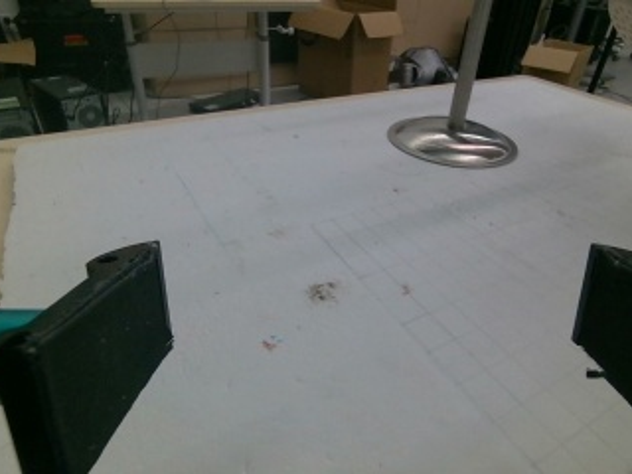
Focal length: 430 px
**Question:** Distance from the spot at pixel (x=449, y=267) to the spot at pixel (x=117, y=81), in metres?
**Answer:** Approximately 2.640 metres.

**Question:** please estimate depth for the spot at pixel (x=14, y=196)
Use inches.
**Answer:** Depth: 14.8 inches.

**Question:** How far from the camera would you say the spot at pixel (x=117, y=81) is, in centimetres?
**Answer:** The camera is 245.6 centimetres from the spot at pixel (x=117, y=81).

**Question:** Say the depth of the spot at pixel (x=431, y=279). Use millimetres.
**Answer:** I'd say 291 millimetres.

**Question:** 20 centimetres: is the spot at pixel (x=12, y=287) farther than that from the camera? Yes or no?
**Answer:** yes

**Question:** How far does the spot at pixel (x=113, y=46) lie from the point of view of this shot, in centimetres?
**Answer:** About 234.2 centimetres from the camera.

